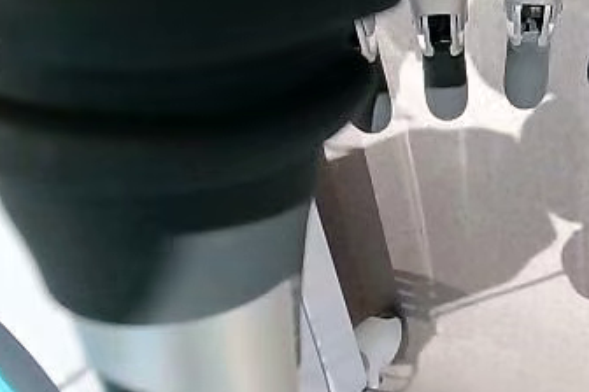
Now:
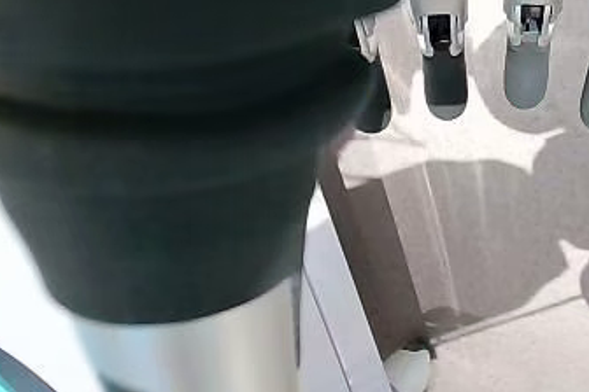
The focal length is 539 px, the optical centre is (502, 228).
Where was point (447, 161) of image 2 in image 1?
[430, 130]
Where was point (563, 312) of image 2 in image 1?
[542, 287]
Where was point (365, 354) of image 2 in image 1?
[336, 319]
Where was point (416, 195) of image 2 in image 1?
[397, 162]
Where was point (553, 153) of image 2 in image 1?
[540, 122]
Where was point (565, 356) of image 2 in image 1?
[538, 330]
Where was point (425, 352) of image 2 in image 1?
[396, 320]
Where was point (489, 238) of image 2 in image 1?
[469, 208]
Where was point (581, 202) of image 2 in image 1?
[563, 175]
